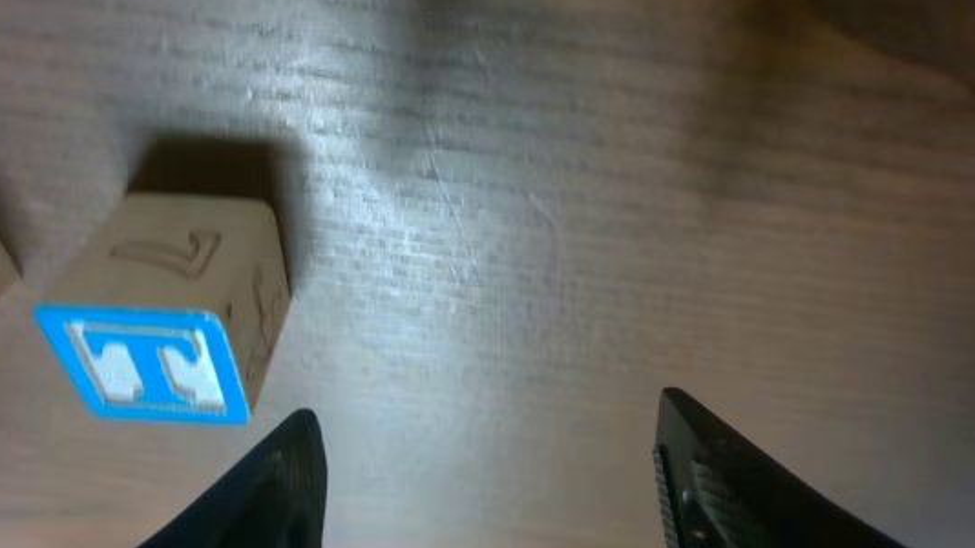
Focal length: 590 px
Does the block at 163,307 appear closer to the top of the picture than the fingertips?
yes
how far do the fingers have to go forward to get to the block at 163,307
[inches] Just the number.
0.2
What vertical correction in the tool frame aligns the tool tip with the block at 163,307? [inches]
up by 0.9
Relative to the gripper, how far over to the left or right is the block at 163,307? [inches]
left by 1.9
